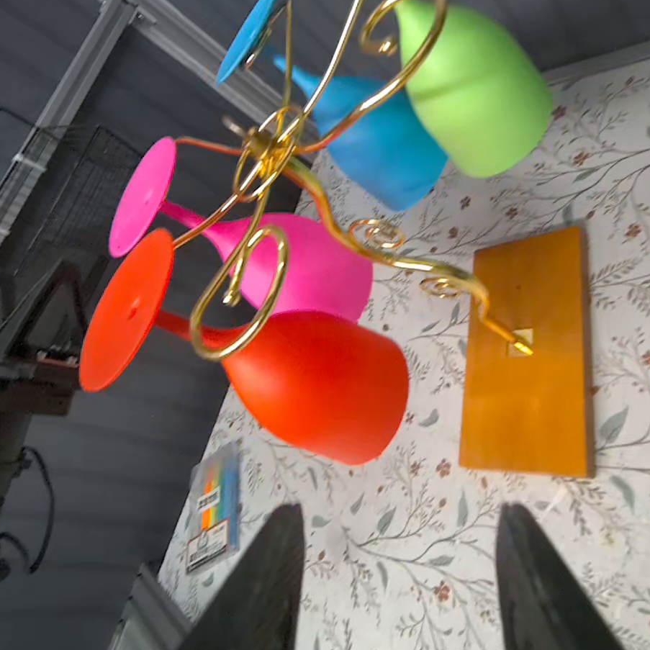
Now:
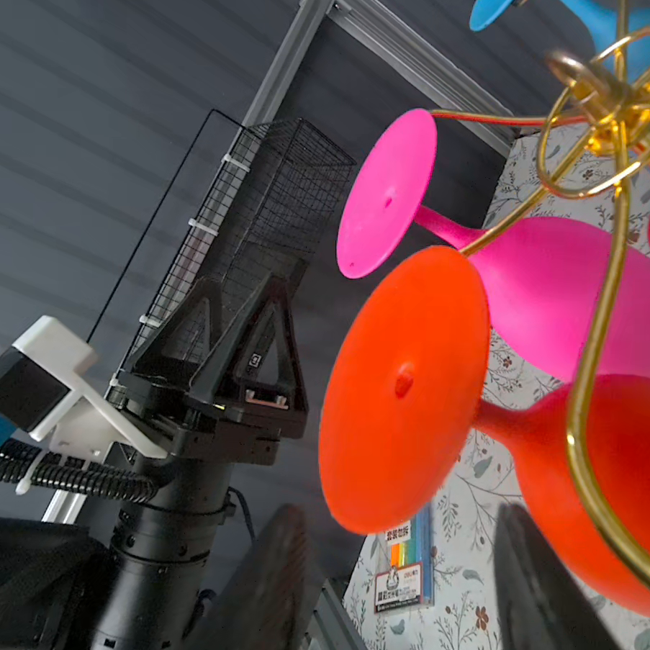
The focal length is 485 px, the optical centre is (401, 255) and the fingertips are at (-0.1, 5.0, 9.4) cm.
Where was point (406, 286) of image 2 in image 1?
[138, 257]
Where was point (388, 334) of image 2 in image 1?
[127, 286]
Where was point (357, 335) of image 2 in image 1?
[110, 289]
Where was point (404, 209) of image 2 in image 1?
[153, 207]
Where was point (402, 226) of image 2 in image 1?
[149, 219]
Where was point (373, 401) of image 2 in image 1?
[115, 325]
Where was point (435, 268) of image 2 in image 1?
[153, 245]
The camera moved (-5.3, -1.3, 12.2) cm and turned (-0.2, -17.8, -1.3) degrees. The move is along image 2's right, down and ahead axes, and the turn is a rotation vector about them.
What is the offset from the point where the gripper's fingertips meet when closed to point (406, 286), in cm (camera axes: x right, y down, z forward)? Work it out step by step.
In image 1: (138, 257)
Lens distortion: small
Corrected for the turn = (138, 257) rotated by (0.2, 17.8, 1.3) degrees = (310, 251)
Disparity in x = 310 − 406 = -96 px
Pixels from centre = 310 − 401 = -91 px
Depth = (focal length × move right − pixels from centre × move ahead) / disparity = (485 × (-5.3) − (-91) × 12.2) / (-96) = (-2570.5 − (-1110.2)) / (-96) = -1460.3 / (-96) = 15.2 cm
Right of the camera = (x − centre x) × depth / focal length = (406 − 401) × 15.2 / 485 = 0.2 cm
Down from the camera = (y − centre y) × depth / focal length = (286 − 255) × 15.2 / 485 = 1.0 cm
From the fingertips = (right, down, depth) − fingertips = (0.2, 1.0, 15.2) − (-0.1, 5.0, 9.4) = (0.3, -4.0, 5.8) cm
Between the fingers? no
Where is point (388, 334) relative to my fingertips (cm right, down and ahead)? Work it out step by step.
In image 1: (127, 286)
Lens distortion: small
Corrected for the turn = (127, 286) rotated by (0.2, 17.8, 1.3) degrees = (300, 277)
Disparity in x = 300 − 388 = -88 px
Pixels from centre = 300 − 401 = -101 px
Depth = (focal length × move right − pixels from centre × move ahead) / disparity = (485 × (-5.3) − (-101) × 12.2) / (-88) = (-2570.5 − (-1232.2)) / (-88) = -1338.3 / (-88) = 15.2 cm
Right of the camera ≈ -0.4 cm
Down from the camera ≈ 2.3 cm
From the fingertips = (right, down, depth) − fingertips = (-0.4, 2.3, 15.2) − (-0.1, 5.0, 9.4) = (-0.3, -2.7, 5.8) cm
Between the fingers? no
